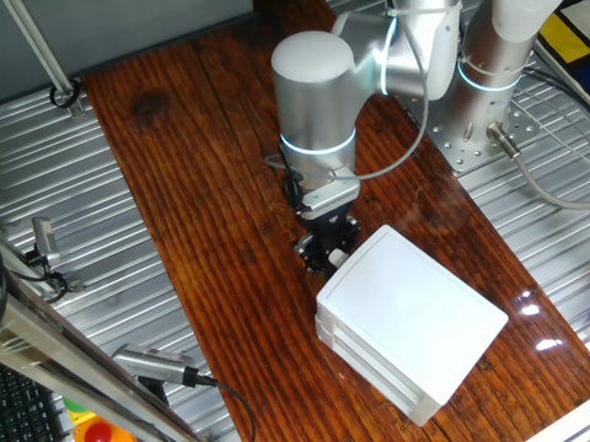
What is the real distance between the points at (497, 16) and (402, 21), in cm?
29.4
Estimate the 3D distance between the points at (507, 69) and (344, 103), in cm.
47.4
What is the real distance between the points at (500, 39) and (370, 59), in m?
0.37
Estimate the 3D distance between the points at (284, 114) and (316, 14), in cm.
12.7
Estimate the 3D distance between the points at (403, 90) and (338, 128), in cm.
11.4
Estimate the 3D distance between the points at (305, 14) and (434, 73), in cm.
18.2
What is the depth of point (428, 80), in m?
0.72
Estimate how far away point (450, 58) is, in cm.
71.7
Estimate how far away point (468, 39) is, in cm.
103.0
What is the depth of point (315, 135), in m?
0.70
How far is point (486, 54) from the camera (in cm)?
101.0
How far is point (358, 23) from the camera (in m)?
0.71
